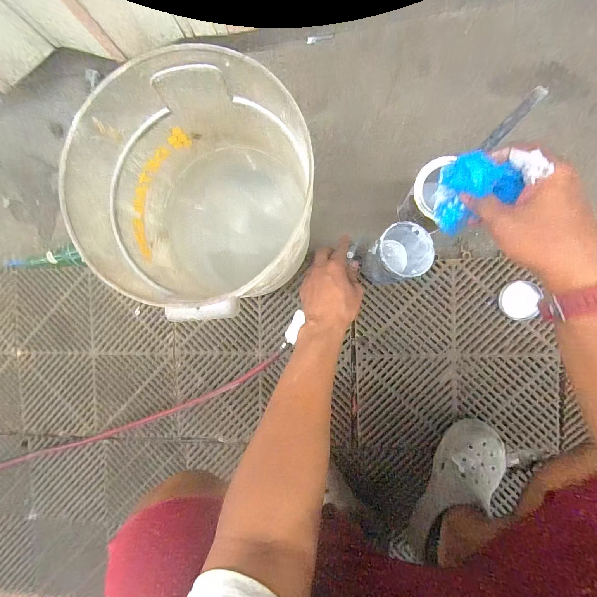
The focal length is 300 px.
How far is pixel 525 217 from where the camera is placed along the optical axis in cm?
26.4

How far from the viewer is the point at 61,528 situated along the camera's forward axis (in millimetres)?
716

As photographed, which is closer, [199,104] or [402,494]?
[199,104]

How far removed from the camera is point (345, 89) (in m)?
0.628

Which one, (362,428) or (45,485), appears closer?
(362,428)

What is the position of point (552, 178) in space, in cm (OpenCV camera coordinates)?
(21.9, -10.4, 25.5)

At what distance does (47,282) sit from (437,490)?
0.962 meters

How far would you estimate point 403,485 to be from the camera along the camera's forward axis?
24.30 inches

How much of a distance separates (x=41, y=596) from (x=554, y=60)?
1648mm

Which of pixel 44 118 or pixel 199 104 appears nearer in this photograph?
pixel 199 104

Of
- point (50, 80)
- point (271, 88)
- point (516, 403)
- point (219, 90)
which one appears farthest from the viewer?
point (50, 80)

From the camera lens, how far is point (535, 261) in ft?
0.866

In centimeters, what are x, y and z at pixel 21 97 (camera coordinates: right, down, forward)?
(-63.1, -45.8, 67.3)

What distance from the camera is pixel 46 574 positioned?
726 millimetres

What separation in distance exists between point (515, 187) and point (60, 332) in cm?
90.1

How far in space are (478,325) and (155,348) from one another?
0.701m

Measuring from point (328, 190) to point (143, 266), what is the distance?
397mm

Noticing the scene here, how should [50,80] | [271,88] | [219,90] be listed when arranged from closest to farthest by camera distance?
[271,88]
[219,90]
[50,80]

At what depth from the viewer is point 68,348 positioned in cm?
70.0

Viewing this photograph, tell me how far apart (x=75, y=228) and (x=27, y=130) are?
1.970 feet

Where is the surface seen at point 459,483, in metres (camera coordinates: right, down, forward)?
(0.299, 0.343, 0.547)

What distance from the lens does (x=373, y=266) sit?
462 millimetres

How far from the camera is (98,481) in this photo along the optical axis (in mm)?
702
